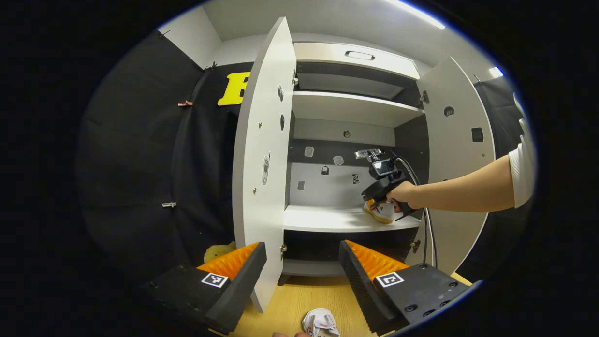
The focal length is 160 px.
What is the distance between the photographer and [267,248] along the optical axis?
262 mm

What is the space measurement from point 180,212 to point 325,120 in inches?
41.62

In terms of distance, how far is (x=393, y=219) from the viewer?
412 millimetres

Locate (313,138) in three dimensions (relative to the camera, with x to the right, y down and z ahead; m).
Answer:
(0.065, -0.158, 0.702)

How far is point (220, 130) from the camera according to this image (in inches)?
32.12

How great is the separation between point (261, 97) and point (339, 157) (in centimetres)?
54.9

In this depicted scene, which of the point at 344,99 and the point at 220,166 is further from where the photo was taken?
the point at 220,166

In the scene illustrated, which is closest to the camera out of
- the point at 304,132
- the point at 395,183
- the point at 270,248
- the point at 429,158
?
the point at 270,248

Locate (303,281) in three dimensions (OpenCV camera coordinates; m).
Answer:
(0.013, 0.519, 0.471)

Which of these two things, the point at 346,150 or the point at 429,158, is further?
the point at 346,150

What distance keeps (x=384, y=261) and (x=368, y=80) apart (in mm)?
699

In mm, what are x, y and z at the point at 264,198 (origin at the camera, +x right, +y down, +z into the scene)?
(-59, 57, 253)

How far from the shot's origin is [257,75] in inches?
6.74

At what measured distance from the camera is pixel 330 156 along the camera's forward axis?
69.4 cm

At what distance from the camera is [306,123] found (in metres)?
0.703

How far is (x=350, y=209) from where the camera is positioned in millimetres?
632

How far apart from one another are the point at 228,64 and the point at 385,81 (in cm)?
108.7

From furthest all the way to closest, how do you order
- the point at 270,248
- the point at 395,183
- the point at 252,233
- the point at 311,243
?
the point at 311,243 → the point at 395,183 → the point at 270,248 → the point at 252,233

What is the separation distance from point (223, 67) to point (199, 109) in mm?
435

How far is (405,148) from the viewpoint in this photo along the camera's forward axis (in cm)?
55.8

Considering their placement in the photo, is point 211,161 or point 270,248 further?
point 211,161

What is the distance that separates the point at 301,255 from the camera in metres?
0.509

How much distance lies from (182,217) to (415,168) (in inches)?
50.95
